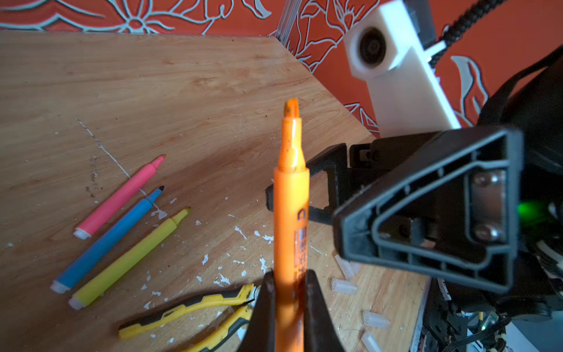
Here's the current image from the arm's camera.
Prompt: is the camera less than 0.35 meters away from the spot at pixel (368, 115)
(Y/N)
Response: N

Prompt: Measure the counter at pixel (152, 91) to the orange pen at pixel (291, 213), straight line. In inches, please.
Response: 15.1 inches

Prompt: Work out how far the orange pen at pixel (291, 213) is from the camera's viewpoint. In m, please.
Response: 0.078 meters

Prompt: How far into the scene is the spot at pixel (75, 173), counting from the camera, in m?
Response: 0.235 meters

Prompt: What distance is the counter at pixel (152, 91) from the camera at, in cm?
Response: 34.5 centimeters

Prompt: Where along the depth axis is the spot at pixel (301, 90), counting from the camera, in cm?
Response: 55.5 centimeters

